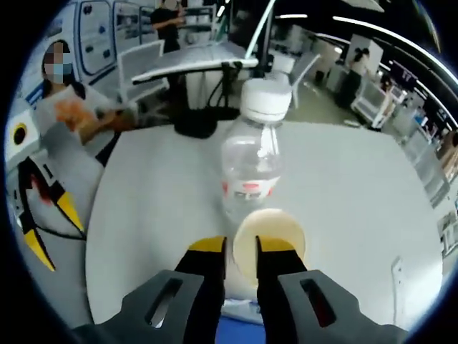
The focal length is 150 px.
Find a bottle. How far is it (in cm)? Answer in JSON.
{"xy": [250, 152], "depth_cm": 10.9}
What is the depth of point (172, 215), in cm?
20.1
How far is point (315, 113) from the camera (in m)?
1.997
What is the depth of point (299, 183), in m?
0.254
